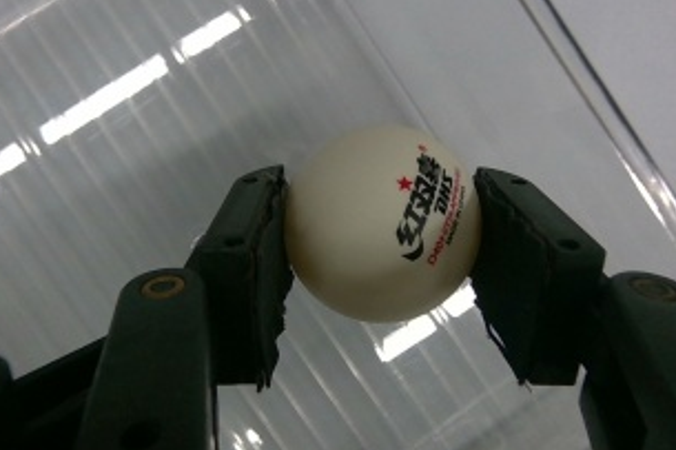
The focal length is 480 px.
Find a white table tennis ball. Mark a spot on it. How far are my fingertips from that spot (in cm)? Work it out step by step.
Where the fingertips would meet: pixel (375, 222), depth ≈ 11.4 cm
White table tennis ball: pixel (382, 202), depth ≈ 8.5 cm
Forward = object depth - fingertip depth = 8.5 - 11.4 = -2.9 cm
Right of the fingertips ≈ -0.1 cm
Down from the fingertips ≈ -0.5 cm
Total distance = sqrt(forward^2 + right^2 + down^2) = sqrt((-2.9)^2 + (-0.1)^2 + (-0.5)^2) = 2.9 cm
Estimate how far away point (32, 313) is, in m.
0.146
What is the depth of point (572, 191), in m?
0.154
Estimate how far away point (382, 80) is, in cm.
15.0
